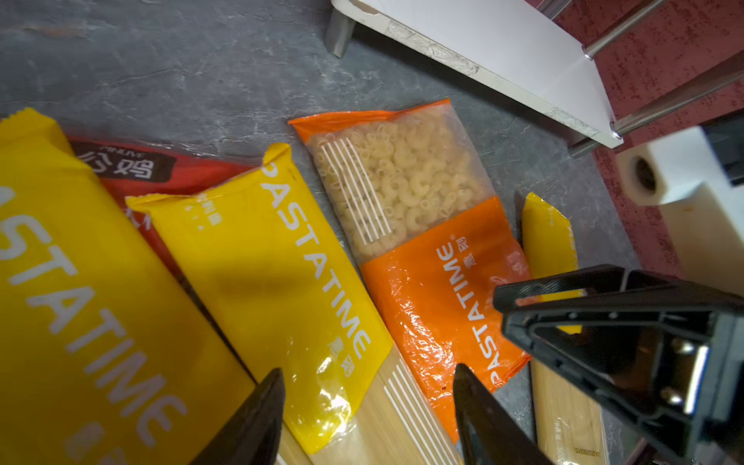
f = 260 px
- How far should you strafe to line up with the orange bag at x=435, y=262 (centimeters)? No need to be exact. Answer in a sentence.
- Measured sideways from the fingers, the position of the orange bag at x=435, y=262 is 6 cm right.
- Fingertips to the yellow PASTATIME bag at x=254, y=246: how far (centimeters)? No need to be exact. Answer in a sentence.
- The separation between the fingertips and the yellow PASTATIME bag at x=254, y=246 measures 9 cm.
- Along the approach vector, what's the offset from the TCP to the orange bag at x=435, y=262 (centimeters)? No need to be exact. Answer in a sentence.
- Projected onto the approach axis, the distance from the fingertips to the orange bag at x=435, y=262 comes to 13 cm.
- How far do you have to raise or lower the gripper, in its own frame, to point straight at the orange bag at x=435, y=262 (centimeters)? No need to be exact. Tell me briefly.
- Move 4 cm down.
